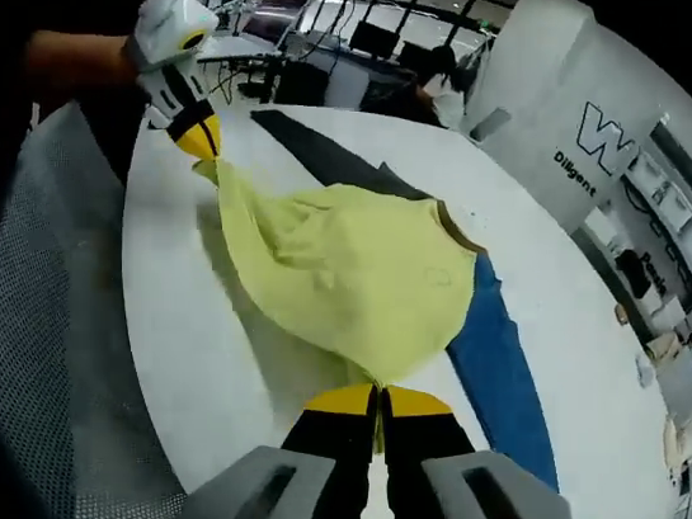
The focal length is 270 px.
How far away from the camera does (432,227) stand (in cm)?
40.6

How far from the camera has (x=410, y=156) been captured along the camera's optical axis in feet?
1.974

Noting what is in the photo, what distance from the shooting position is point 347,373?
0.223 meters

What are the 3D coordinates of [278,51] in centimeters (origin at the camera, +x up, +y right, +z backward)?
(52.9, -18.5, -51.8)

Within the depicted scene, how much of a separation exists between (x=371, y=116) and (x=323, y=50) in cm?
211.5

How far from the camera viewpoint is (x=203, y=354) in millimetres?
192

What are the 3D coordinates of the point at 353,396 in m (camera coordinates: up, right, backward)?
(-0.053, 0.002, -0.094)

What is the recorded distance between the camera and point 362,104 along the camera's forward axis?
1.994m

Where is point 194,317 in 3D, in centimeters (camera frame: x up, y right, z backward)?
(-5.1, -13.6, -20.9)

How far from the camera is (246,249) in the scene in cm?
25.0

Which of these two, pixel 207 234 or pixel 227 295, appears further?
pixel 207 234

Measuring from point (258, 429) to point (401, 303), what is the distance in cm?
19.3

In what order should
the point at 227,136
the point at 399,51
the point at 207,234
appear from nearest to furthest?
the point at 207,234, the point at 227,136, the point at 399,51

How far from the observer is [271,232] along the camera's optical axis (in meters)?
0.285

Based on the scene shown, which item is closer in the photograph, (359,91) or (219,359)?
(219,359)

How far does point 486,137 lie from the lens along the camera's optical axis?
170.4 cm

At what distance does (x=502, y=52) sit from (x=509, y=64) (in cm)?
14.6

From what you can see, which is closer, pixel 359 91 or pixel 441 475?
pixel 441 475

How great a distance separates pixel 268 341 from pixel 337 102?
7.896 feet

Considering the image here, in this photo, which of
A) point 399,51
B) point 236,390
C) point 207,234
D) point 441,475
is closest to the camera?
point 441,475

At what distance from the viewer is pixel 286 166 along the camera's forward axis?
0.404 metres

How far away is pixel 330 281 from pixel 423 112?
2.021m

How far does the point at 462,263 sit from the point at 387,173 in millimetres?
220
